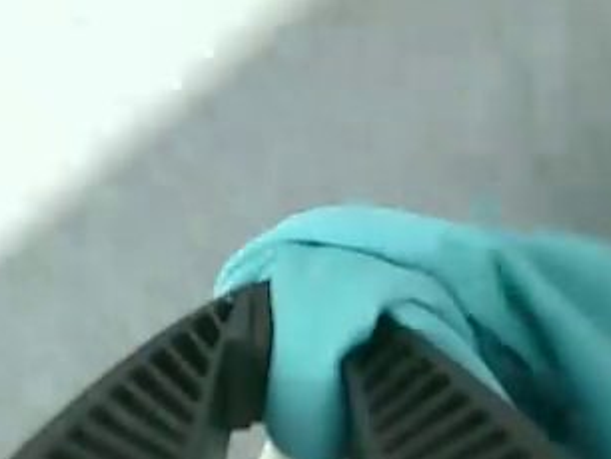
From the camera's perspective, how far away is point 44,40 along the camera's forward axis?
42.3 centimetres

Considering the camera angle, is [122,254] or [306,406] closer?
[306,406]

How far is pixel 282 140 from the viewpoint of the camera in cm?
42.2

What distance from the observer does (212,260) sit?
0.410m

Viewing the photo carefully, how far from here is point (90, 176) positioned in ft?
1.516

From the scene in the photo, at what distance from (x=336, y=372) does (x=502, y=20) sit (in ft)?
1.033

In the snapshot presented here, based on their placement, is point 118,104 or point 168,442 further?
point 118,104

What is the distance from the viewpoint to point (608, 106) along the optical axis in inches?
14.26

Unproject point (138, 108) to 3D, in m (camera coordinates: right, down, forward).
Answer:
(-0.086, -0.062, 0.464)

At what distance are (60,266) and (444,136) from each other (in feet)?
0.644

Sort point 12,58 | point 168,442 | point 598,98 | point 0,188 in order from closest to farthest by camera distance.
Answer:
point 168,442, point 598,98, point 12,58, point 0,188

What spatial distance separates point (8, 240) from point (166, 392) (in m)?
0.383

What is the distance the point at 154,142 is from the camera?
454mm

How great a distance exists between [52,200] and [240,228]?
0.375 ft

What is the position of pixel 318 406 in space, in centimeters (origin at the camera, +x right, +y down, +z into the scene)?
(0.2, 2.3, 12.0)

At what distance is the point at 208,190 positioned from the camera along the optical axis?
0.428 metres

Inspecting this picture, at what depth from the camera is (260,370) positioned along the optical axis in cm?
12.1

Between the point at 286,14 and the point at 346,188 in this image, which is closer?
the point at 346,188

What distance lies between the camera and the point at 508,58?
0.390 m

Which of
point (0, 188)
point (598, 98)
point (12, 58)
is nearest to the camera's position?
point (598, 98)

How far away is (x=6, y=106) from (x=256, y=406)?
0.353 m

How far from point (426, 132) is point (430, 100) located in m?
0.016

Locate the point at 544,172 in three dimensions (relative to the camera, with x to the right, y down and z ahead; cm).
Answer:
(9.7, -2.3, 36.2)
